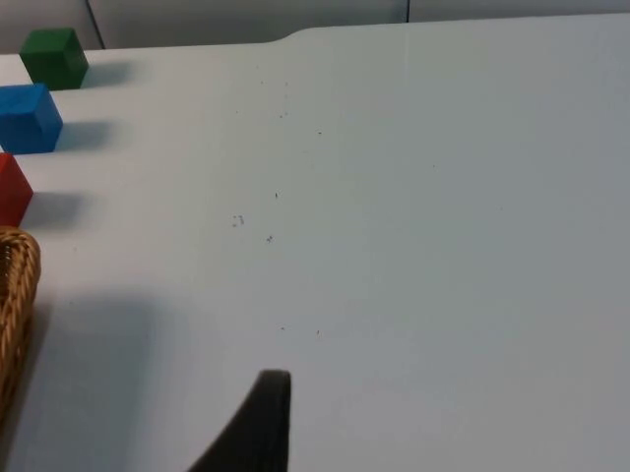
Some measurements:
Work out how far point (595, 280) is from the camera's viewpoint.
Its depth is about 47.1 cm.
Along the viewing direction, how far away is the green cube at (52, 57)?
Roughly 66.2 cm.
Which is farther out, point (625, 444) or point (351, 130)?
Point (351, 130) is farther.
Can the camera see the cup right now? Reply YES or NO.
NO
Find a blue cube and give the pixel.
(28, 118)
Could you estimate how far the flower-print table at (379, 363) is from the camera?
I can't see the flower-print table here.
